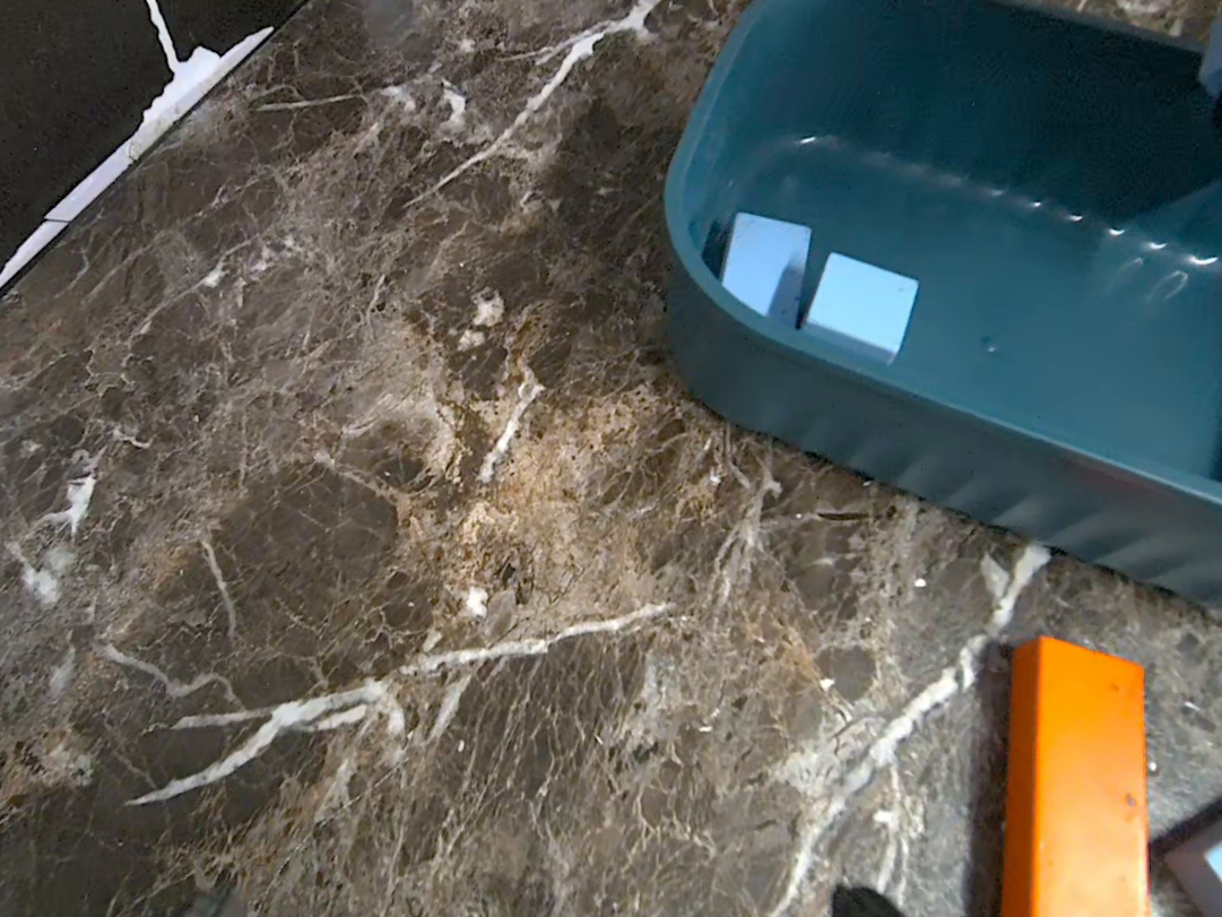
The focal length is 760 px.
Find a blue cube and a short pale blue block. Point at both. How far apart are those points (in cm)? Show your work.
Blue cube: at (860, 301), depth ≈ 25.0 cm
Short pale blue block: at (762, 268), depth ≈ 27.5 cm
Gap across the image ≈ 3.0 cm
Depth gap = 27.5 − 25.0 = 2.5 cm
Distance = √(gap across the image² + depth gap²) = √(3.0² + 2.5²) = 3.9 cm
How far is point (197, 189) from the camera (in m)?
0.321
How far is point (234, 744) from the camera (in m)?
0.228
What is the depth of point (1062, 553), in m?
0.248
